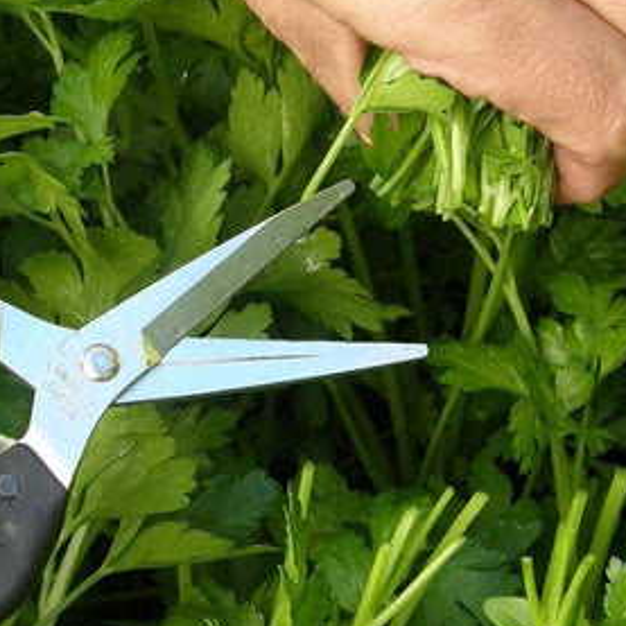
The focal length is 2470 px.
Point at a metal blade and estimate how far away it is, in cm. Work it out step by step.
Location: (258, 364)
Edge pixels: (118, 396), (425, 346)
Apparent size = √((425 - 118)² + (396 - 346)²) = 311 px
Actual size ≈ 5.1 cm
Distance = focal length · actual size / apparent size = 2470 · 5.1 / 311 = 40.5 cm
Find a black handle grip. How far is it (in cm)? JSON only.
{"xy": [3, 532], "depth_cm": 39.3}
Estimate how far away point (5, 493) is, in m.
0.40
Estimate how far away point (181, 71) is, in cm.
48.8
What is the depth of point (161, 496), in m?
0.42
